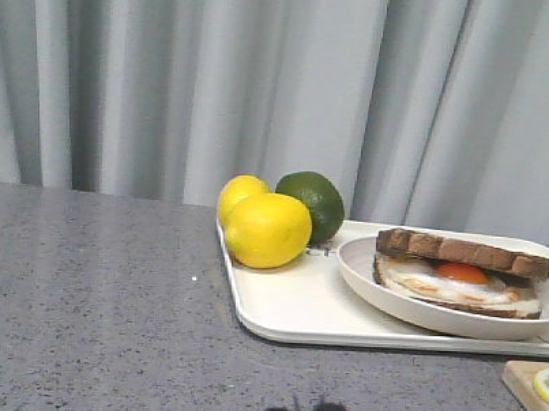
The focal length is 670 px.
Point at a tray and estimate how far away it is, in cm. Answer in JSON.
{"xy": [300, 302], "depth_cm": 52.8}
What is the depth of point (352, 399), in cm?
40.6
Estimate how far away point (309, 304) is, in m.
0.53
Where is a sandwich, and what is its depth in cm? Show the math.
Position in the image: (448, 272)
Endpoints: (375, 256), (537, 291)
Span in pixels = sqrt((537 - 375)^2 + (291 - 256)^2) = 166 px
Real span: about 13.8 cm
Distance from the camera = focal length * real span / span in pixels = 670 * 13.8 / 166 = 55.7 cm
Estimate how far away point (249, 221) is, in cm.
54.9
